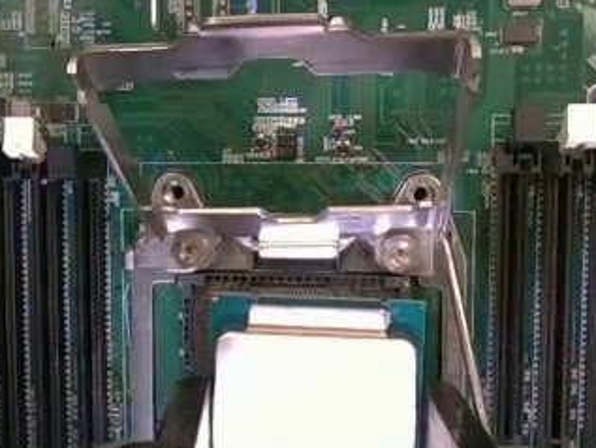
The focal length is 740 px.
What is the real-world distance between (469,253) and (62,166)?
0.090 m

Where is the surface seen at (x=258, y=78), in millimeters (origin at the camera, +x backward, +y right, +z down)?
(-166, -9, -33)

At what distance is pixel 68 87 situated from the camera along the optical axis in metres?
0.169

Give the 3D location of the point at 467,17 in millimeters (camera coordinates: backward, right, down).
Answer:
(-163, 37, -45)

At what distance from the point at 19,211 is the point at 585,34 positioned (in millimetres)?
133

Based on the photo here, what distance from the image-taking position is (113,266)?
171mm

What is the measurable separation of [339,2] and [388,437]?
0.303 feet

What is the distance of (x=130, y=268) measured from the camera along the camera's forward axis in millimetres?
169

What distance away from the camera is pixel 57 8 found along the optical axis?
0.167 m

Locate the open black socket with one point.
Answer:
(296, 288)

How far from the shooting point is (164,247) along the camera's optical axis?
16.6 cm

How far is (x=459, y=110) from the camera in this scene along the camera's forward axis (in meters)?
0.162

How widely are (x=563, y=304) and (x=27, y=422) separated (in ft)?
0.415

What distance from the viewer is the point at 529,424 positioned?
6.59 inches

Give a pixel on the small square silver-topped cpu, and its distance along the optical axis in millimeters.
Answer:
(314, 430), 139 millimeters

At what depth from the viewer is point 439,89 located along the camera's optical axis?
0.539ft
